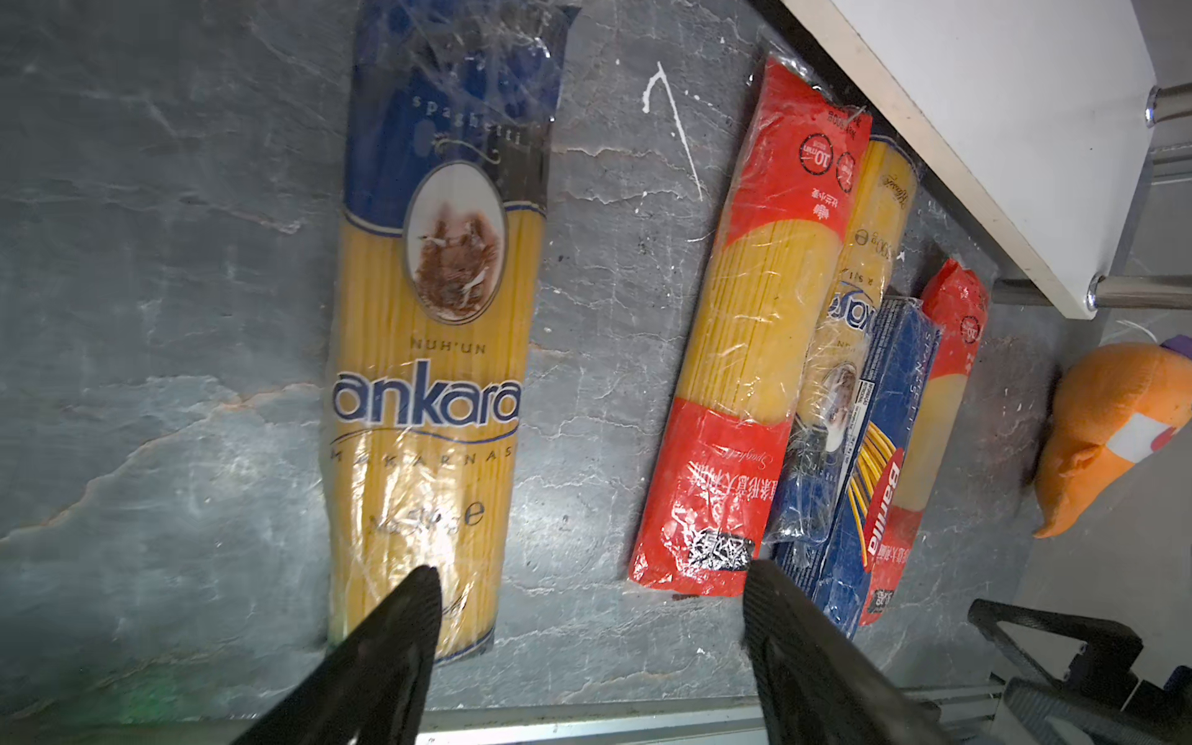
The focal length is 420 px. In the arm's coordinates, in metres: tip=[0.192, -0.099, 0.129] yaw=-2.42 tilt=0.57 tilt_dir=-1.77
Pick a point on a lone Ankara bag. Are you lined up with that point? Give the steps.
Lone Ankara bag: pixel (429, 360)
Where the gripper would land: (491, 455)
Gap right in the picture ≈ -0.022 m
Gap up in the picture ≈ 0.040 m
Picture right, in the arm's axes = (cos(yaw), sin(yaw)) = (cos(-2.42), sin(-2.42)) = (-0.751, -0.661)
Picture up, in the arm's axes = (-sin(yaw), cos(yaw)) = (0.661, -0.751)
Move = gap right × picture right + gap up × picture up = -0.022 × (-0.751, -0.661) + 0.040 × (0.661, -0.751) = (0.043, -0.015) m
Goal = tip + move = (0.192, -0.099) + (0.043, -0.015) = (0.235, -0.114) m
Distance to move = √(0.043² + (-0.015)²) = 0.046 m
Lined up (within 0.02 m)? 0.046 ≥ 0.02, so no
